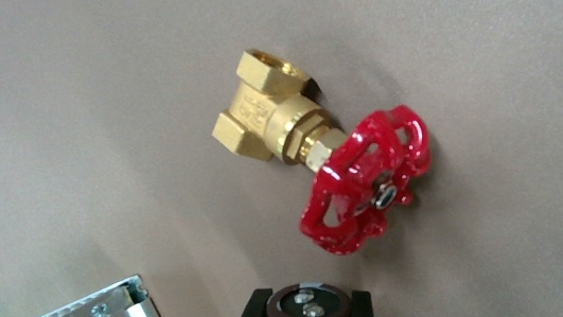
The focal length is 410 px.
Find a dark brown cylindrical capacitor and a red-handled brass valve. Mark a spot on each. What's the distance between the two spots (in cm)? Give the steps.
Dark brown cylindrical capacitor: pixel (308, 314), depth ≈ 13.9 cm
Red-handled brass valve: pixel (365, 169), depth ≈ 11.1 cm
Difference across the image ≈ 5.2 cm
Depth difference = 13.9 − 11.1 = 2.8 cm
Straight-line distance = √(difference across the image² + depth difference²) = √(5.2² + 2.8²) = 5.9 cm
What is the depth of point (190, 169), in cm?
18.4
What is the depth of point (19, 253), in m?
0.238
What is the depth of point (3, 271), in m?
0.246
